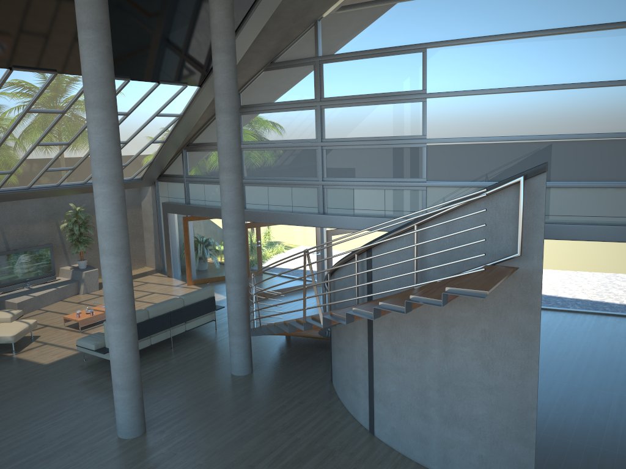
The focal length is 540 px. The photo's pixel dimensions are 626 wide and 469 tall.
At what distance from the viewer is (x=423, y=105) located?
10.9m

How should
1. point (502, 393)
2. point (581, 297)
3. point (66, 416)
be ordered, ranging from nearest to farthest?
point (502, 393)
point (66, 416)
point (581, 297)

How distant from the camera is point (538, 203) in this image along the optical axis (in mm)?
5212

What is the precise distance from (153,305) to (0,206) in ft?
21.2

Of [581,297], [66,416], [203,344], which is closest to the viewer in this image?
[66,416]

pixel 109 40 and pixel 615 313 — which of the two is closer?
pixel 109 40

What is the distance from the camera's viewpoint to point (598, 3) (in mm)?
9407

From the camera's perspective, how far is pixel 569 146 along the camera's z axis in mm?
9936

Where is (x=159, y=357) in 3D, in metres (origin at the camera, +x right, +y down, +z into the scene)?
(-2.89, 2.31, 10.18)

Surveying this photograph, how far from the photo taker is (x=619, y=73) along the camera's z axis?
9434mm

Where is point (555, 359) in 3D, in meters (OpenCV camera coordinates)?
(4.25, 2.20, 9.51)

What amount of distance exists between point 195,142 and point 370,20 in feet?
20.1

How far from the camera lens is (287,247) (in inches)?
558

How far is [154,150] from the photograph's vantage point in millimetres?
14570

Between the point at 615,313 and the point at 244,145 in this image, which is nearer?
the point at 615,313

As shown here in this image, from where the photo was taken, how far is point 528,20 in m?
9.89

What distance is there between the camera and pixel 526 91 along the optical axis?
33.0 ft

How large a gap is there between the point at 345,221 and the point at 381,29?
13.3 feet

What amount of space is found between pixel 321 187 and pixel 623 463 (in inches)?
311

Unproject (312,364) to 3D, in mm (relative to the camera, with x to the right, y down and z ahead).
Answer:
(-16, 2319, 9631)

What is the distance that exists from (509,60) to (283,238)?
22.4 ft

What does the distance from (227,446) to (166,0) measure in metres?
6.98
